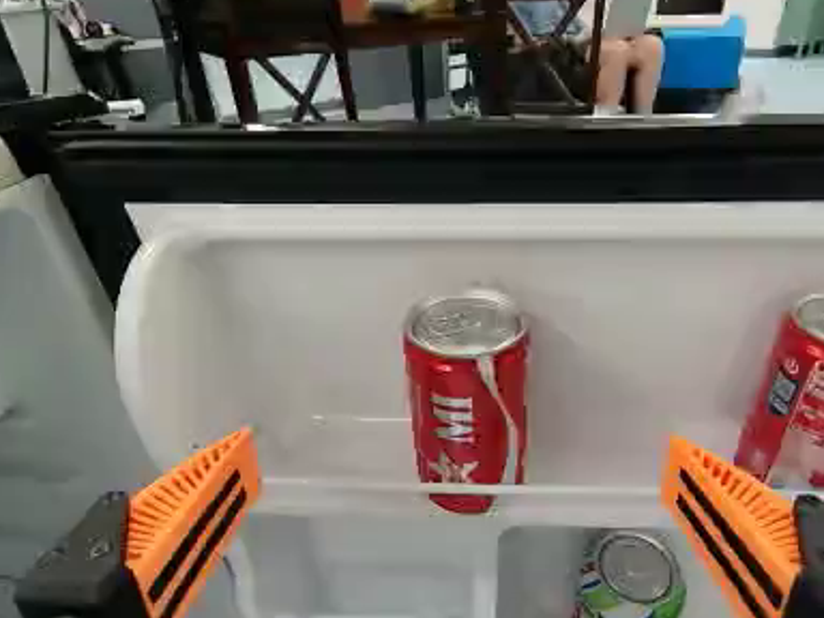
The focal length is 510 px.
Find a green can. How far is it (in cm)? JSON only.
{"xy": [629, 595], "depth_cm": 31.3}
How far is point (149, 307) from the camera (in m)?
0.219
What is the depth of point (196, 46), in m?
1.911
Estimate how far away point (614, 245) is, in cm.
23.6
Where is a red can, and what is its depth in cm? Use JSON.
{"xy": [468, 337], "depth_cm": 21.8}
